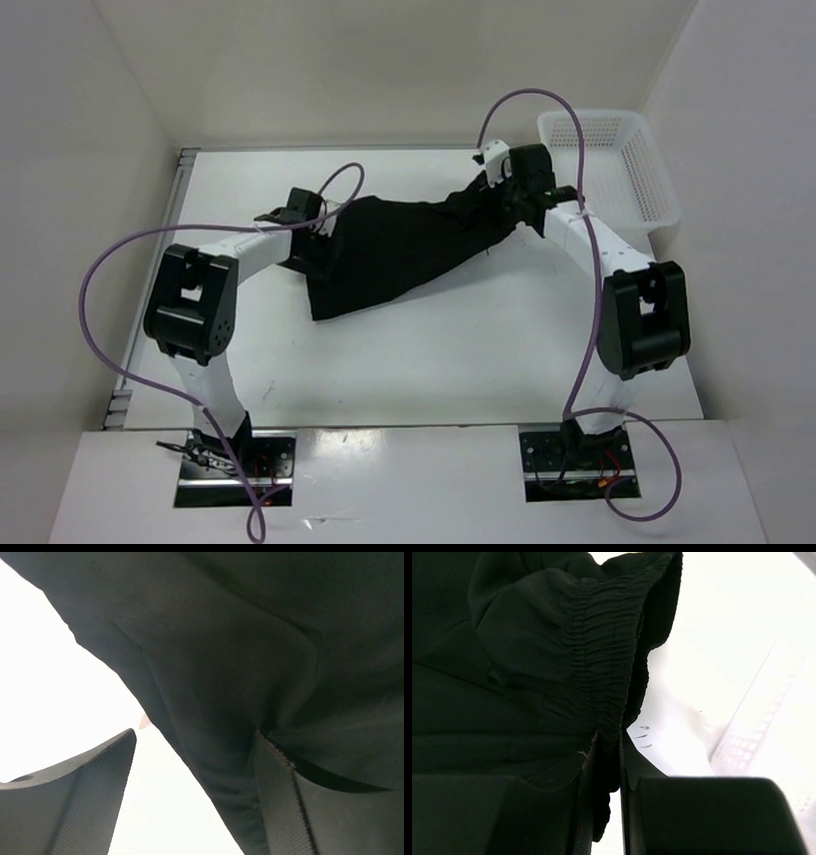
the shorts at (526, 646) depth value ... 16 cm
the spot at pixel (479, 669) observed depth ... 21 cm
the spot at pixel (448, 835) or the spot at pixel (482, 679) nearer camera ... the spot at pixel (448, 835)
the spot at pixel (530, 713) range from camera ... 19 cm
